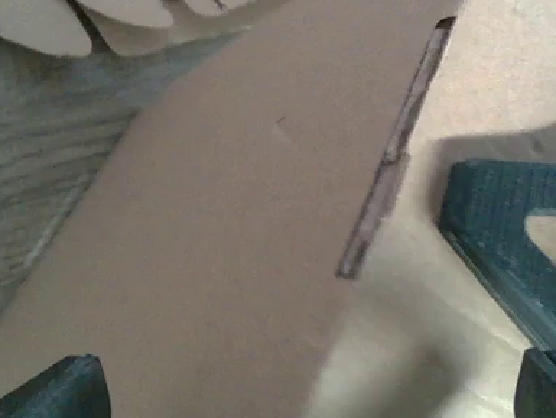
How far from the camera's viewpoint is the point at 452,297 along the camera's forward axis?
0.103 m

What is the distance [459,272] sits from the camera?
10.5 cm

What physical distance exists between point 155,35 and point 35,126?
9.1cm

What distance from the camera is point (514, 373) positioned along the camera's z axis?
0.109 metres

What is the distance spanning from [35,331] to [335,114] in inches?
6.71

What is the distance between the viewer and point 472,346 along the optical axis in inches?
4.11

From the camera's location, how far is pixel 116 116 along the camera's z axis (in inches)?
13.65

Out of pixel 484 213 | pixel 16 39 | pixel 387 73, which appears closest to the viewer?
pixel 484 213

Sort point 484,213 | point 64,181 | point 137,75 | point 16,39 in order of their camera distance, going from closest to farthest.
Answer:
point 484,213 → point 16,39 → point 64,181 → point 137,75

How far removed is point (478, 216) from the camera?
0.099 meters

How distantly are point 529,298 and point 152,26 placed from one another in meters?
0.292

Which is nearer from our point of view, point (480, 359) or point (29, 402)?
point (29, 402)

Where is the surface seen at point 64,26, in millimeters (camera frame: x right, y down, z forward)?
(-120, -103, 319)

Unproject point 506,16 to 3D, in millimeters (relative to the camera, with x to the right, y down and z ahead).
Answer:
(52, -44, 123)

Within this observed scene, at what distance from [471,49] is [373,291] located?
57 millimetres

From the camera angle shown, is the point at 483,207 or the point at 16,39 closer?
the point at 483,207

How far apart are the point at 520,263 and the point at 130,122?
11.52 inches

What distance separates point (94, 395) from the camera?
0.094 metres

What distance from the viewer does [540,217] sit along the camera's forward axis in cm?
11.7

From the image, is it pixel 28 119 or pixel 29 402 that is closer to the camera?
pixel 29 402

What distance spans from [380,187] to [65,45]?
0.264m

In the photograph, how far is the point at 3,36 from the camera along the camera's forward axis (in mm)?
298

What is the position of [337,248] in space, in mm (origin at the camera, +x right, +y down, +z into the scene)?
(11, 7, 105)
